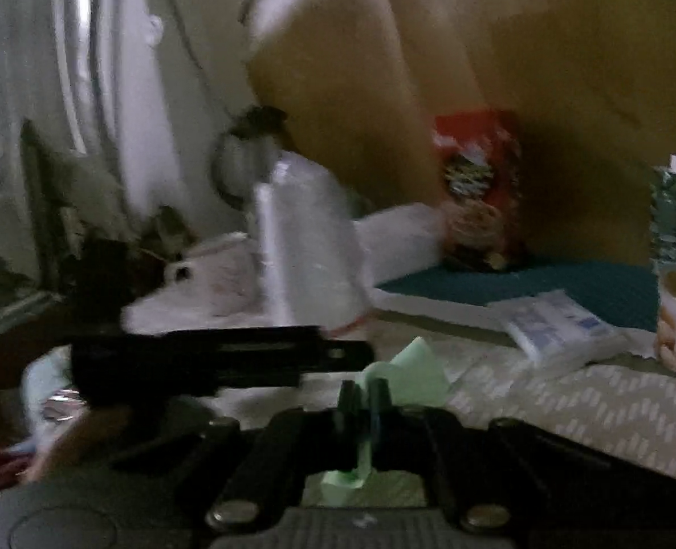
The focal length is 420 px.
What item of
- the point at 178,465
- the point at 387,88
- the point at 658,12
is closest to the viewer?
the point at 178,465

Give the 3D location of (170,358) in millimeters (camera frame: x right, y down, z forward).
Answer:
(-94, 45, 219)

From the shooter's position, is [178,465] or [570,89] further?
[570,89]

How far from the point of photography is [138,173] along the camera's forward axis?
0.934 meters

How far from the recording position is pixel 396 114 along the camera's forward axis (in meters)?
0.563

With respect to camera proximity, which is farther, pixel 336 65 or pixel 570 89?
pixel 336 65

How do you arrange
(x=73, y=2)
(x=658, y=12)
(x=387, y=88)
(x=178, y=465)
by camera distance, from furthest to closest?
(x=73, y=2), (x=387, y=88), (x=658, y=12), (x=178, y=465)

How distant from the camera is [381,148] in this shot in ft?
1.960

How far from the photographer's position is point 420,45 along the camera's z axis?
50.1 centimetres

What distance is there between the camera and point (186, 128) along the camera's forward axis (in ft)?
2.675

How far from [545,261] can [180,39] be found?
0.859 metres

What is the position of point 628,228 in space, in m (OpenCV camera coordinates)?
(0.318, -0.056, 0.383)

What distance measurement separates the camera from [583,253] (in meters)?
0.431

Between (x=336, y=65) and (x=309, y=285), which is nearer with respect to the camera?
(x=309, y=285)

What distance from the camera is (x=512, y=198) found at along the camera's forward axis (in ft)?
1.456

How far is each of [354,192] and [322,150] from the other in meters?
0.093

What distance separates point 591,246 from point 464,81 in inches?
10.13

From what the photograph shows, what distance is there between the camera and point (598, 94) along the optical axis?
14.44 inches

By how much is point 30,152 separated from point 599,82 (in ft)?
3.446

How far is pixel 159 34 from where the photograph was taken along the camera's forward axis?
0.761m

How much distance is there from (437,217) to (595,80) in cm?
25.1

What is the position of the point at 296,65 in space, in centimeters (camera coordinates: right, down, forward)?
(-7.5, -35.4, 65.4)

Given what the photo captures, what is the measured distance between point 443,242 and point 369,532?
1.520ft
